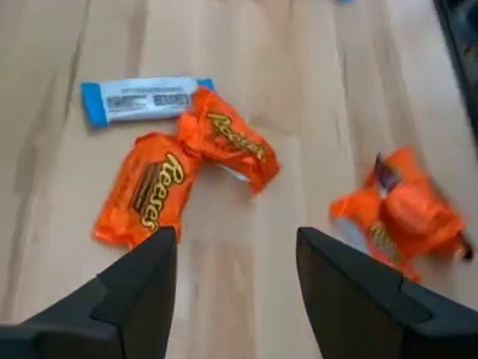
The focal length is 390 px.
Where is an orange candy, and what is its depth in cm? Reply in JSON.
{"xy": [216, 134], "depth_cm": 26.3}
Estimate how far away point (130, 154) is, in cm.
25.1
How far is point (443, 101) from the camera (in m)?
0.380
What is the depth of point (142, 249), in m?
0.090
